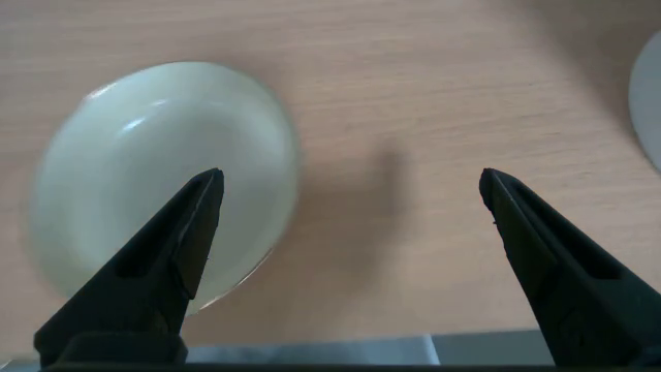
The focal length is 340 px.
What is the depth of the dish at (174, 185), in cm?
18.7
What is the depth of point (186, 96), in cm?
20.1
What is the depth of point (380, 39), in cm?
22.3
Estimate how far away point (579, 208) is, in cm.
17.1
